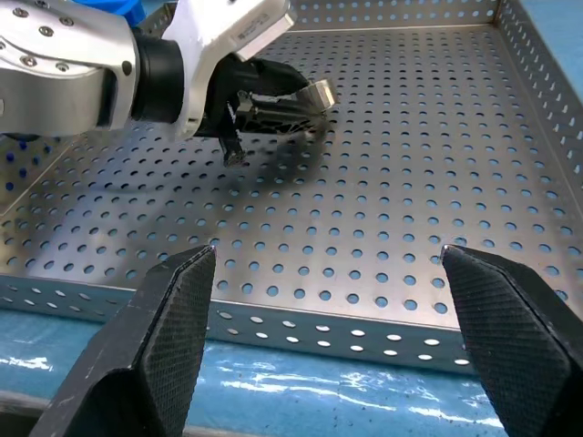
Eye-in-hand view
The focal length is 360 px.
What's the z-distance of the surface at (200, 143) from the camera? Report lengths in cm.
~30.6 centimetres
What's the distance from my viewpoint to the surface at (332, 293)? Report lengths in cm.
~19.5 centimetres
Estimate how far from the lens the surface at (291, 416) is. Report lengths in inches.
~6.3 inches
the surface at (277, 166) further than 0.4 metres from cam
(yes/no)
no
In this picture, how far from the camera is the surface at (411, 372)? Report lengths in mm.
~165 millimetres
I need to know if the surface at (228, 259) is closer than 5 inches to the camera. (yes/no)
no
